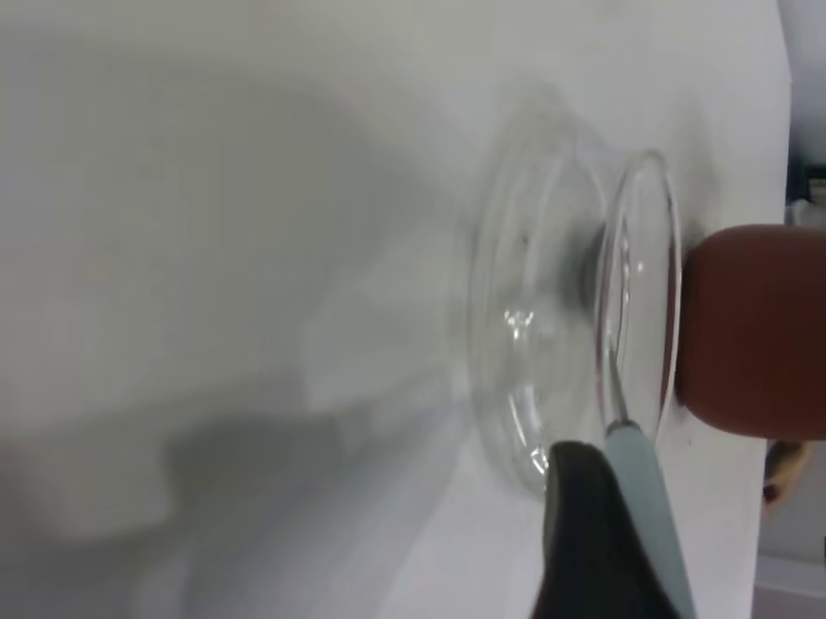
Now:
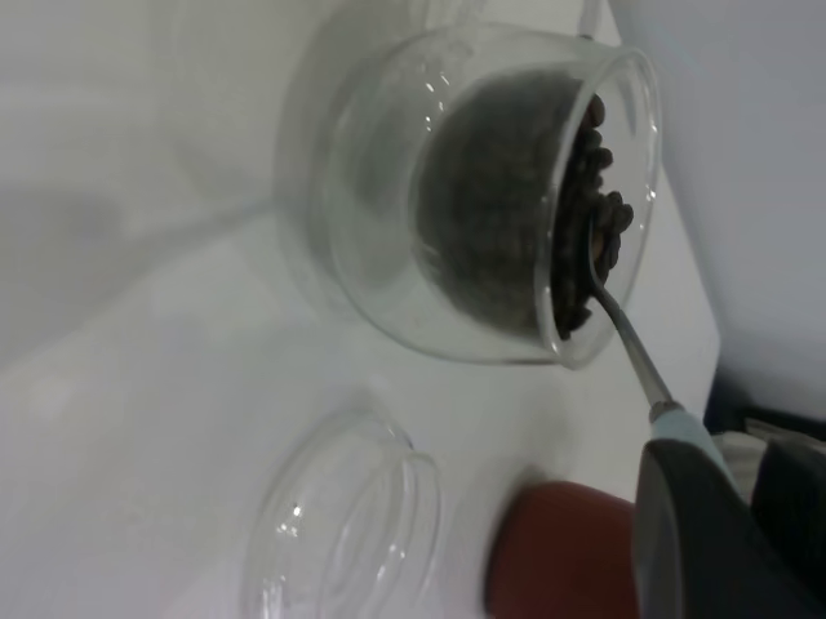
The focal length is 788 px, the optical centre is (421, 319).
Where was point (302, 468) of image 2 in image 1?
[507, 194]
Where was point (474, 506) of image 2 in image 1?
[657, 263]
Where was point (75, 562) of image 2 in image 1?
[269, 333]
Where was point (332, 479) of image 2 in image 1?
[538, 213]
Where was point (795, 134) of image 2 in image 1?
out of view
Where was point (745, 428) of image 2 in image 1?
[809, 193]
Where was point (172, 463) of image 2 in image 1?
[362, 163]
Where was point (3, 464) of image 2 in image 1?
[99, 123]
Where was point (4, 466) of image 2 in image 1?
[103, 127]
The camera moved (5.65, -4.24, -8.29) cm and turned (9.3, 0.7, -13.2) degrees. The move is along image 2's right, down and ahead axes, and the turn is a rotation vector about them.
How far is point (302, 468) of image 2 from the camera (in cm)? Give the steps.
In image 1: (507, 194)
Lens distortion: small
Corrected for the turn = (507, 194) rotated by (-9.3, -0.7, 13.2) degrees = (508, 343)
Shift in x = 508 - 302 = 206 px
Pixels from centre = 508 - 421 = 87 px
Depth = (focal length * move right - pixels from centre * move ahead) / shift = (788 * 5.65 - 87 * (-8.29)) / 206 = (4452.2 - (-721.23)) / 206 = 5173.43 / 206 = 25.1 cm
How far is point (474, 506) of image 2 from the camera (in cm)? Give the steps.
In image 1: (657, 263)
Lens distortion: small
Corrected for the turn = (657, 263) rotated by (-9.3, -0.7, 13.2) degrees = (640, 445)
Shift in x = 640 - 474 = 166 px
Pixels from centre = 640 - 421 = 219 px
Depth = (focal length * move right - pixels from centre * move ahead) / shift = (788 * 5.65 - 219 * (-8.29)) / 166 = (4452.2 - (-1815.51)) / 166 = 6267.71 / 166 = 37.8 cm
